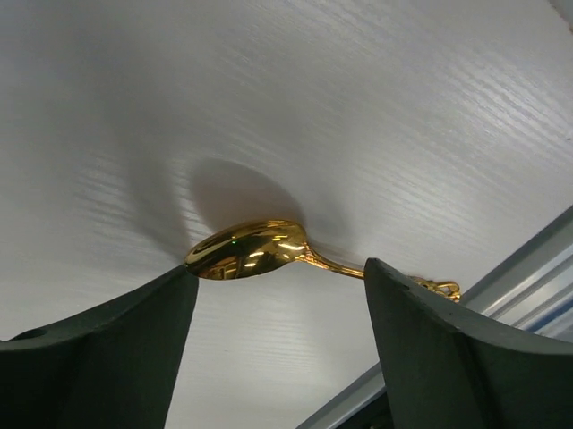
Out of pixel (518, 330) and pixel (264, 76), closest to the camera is pixel (518, 330).
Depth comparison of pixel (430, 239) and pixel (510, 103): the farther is pixel (430, 239).
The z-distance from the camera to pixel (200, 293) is 16 cm.
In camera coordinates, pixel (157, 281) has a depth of 11 cm.
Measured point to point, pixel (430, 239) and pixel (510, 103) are 7 cm apart.
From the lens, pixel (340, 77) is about 11 cm away.
